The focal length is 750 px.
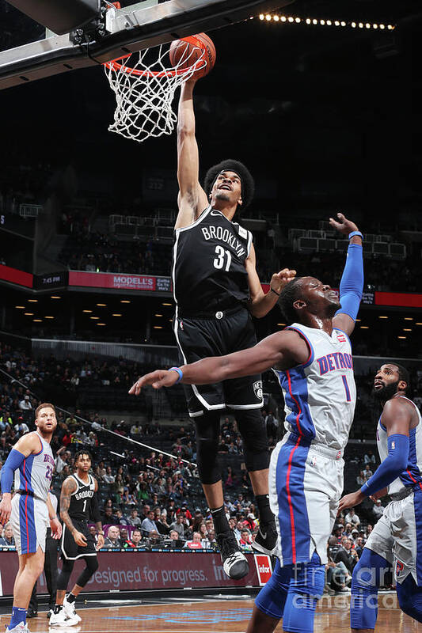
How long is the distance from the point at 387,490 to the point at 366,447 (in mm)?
21269

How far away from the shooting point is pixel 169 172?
35031 mm

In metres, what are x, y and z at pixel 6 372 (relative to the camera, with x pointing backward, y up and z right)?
(-25.78, -1.91, -6.99)

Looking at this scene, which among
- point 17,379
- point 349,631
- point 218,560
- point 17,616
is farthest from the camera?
point 17,379

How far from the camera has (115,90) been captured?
531cm

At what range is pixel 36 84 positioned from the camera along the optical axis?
97.7 ft

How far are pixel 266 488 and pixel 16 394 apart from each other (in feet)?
67.8

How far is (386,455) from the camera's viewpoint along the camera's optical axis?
6211 mm

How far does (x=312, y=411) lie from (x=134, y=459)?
1805cm

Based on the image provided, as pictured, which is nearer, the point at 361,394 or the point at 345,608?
the point at 345,608

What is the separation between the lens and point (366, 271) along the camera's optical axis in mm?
31266

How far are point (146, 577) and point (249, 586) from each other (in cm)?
270

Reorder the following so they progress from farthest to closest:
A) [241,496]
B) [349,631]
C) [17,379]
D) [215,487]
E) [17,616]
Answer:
1. [17,379]
2. [241,496]
3. [349,631]
4. [17,616]
5. [215,487]

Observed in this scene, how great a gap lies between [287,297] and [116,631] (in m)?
5.76

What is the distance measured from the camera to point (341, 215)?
548 cm

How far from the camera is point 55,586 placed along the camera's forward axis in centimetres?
1040

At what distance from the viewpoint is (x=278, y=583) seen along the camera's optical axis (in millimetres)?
4203

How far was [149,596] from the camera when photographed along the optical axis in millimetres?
13469

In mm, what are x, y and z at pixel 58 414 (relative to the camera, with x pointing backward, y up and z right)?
(-23844, -3095, -4811)

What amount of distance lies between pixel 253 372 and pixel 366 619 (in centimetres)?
296

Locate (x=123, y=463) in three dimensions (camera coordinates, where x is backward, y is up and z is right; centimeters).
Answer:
(-2170, -423, -253)

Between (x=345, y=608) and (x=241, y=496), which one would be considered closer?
(x=345, y=608)
